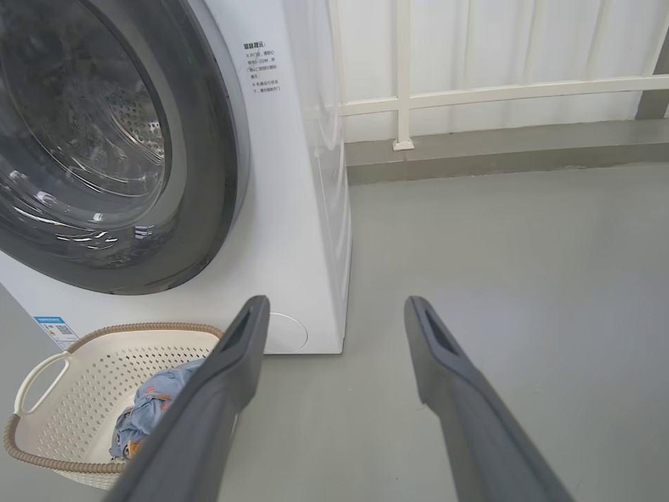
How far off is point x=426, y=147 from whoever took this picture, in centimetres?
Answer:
112.8
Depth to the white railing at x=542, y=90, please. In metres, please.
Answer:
0.999
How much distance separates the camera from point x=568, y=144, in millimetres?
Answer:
1036
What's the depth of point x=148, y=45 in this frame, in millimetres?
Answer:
292
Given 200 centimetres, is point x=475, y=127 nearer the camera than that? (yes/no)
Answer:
yes
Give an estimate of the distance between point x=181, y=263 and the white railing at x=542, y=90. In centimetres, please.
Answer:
109.6
